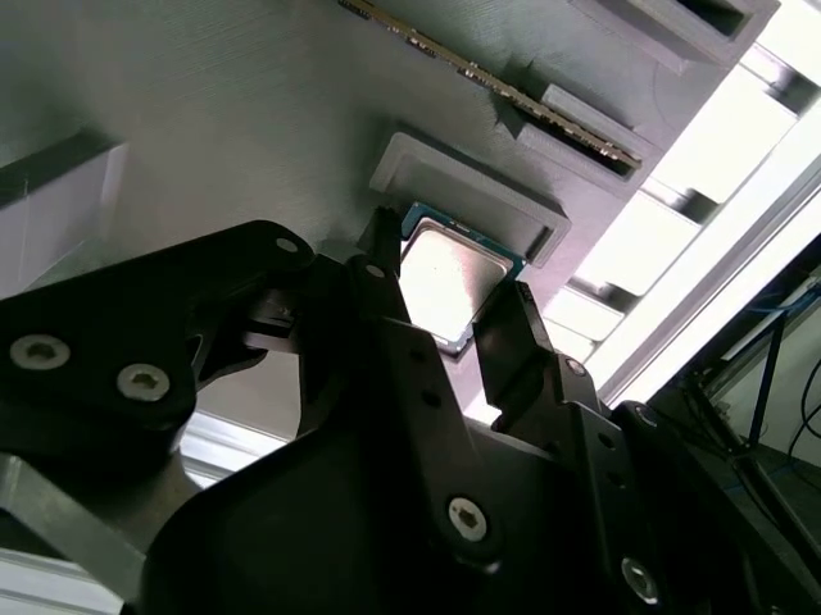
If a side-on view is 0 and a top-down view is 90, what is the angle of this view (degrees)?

57°

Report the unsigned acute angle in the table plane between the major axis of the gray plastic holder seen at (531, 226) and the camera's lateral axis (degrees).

26°

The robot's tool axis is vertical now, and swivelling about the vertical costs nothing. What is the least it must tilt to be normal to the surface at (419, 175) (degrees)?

5°

